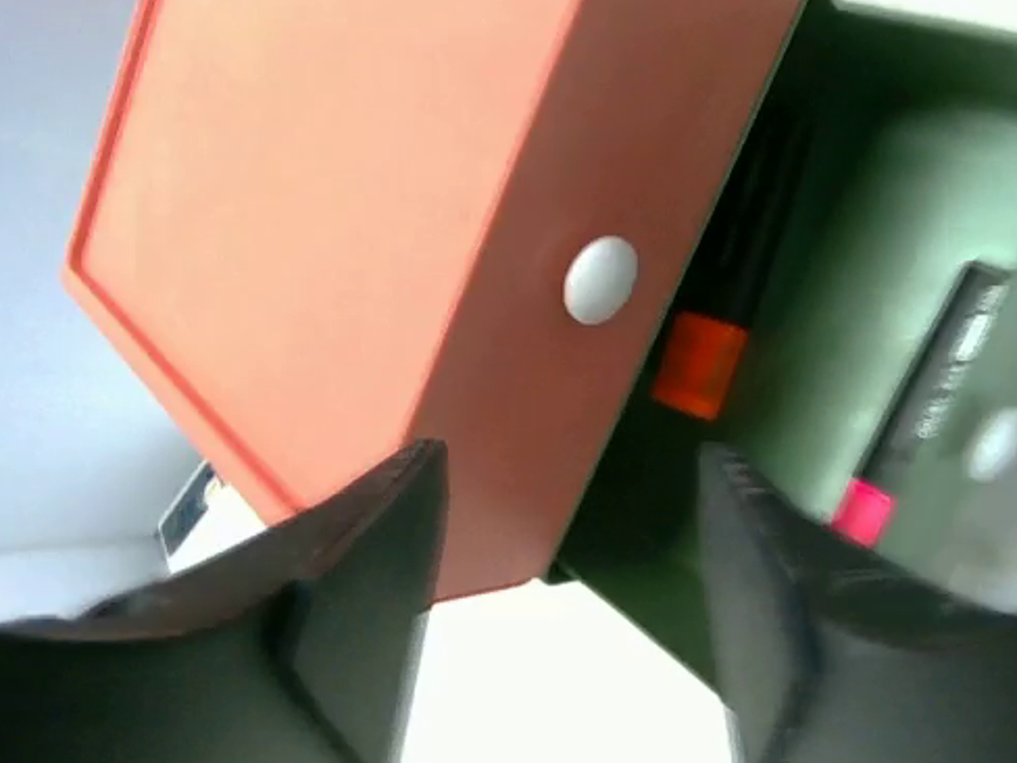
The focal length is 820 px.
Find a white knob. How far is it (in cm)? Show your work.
Pixel: (603, 272)
Opposite edges: (583, 322), (617, 238)
Apparent span = sqrt((617 - 583)**2 + (322 - 238)**2) = 91 px
Physical span ~ 2.1 cm
Distance from the camera = focal length * physical span / apparent span = 820 * 2.1 / 91 = 18.9 cm
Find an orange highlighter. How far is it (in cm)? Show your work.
Pixel: (724, 288)
Opposite edges: (680, 409), (785, 117)
Apparent span = sqrt((785 - 680)**2 + (409 - 117)**2) = 310 px
Physical span ~ 10.2 cm
Distance from the camera = focal length * physical span / apparent span = 820 * 10.2 / 310 = 27.0 cm
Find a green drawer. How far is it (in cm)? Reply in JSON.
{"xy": [970, 142], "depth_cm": 24.4}
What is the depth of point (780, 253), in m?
0.274
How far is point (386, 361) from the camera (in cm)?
17.8
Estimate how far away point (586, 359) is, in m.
0.203
